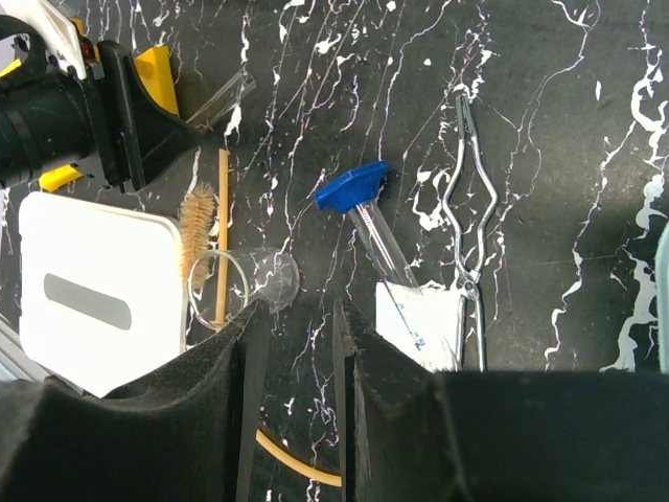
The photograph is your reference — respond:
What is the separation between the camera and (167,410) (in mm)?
52

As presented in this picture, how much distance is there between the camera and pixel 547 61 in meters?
0.26

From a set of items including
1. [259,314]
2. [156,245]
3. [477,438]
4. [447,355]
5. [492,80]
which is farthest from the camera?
[156,245]

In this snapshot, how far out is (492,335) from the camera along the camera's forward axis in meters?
0.29

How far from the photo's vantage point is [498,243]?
28.5cm

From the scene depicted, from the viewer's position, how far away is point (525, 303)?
28.0cm

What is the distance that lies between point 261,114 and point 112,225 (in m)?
0.21

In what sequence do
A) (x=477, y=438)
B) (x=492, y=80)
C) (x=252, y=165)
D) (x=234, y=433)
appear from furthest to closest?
(x=252, y=165)
(x=492, y=80)
(x=234, y=433)
(x=477, y=438)

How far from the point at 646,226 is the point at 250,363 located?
237 mm

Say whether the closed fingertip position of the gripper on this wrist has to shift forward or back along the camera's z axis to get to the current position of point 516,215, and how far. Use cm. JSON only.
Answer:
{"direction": "forward", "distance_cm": 13.0}

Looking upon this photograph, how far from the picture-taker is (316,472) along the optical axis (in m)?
0.36

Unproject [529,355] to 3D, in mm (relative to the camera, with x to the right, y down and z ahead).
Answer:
(120, 64, 281)

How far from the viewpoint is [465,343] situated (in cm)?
30.0

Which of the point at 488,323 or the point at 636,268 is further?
the point at 488,323

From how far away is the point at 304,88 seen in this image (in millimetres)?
347

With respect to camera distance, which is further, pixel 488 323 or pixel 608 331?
pixel 488 323

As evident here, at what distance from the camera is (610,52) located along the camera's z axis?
0.25 m

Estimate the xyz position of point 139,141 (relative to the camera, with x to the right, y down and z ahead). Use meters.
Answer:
(-0.136, -0.076, 0.312)

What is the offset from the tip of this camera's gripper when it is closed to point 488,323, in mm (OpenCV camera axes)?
(111, 27, 143)

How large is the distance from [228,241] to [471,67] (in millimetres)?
237

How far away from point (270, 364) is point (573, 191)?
0.861ft

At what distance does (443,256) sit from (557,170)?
0.09 metres

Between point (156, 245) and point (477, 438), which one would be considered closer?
point (477, 438)

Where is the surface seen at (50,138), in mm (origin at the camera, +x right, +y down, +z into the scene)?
(-167, -66, 260)

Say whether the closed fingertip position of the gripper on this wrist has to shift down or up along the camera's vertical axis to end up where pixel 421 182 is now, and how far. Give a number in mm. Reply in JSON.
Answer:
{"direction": "up", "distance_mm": 65}

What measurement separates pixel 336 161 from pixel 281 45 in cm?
10.5

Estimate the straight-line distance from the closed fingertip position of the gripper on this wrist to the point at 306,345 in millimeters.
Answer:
223
